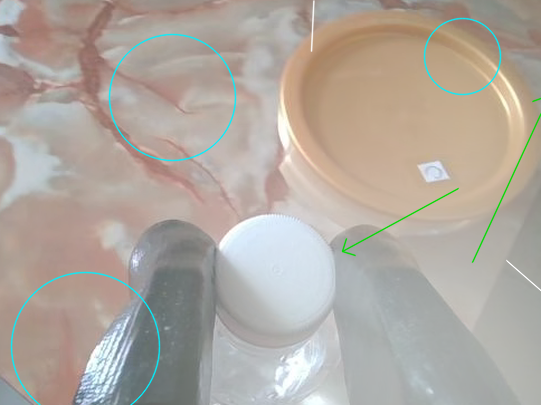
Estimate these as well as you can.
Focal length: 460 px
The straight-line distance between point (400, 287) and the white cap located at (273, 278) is 3.0 cm.
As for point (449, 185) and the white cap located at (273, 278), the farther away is point (449, 185).
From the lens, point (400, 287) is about 7.1 cm away.
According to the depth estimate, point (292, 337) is 9.4 cm from the camera.
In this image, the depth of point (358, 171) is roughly 20.8 cm.
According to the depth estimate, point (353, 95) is 23.1 cm from the camera.
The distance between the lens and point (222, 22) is 32.2 cm.
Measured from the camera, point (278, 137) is 27.8 cm away.
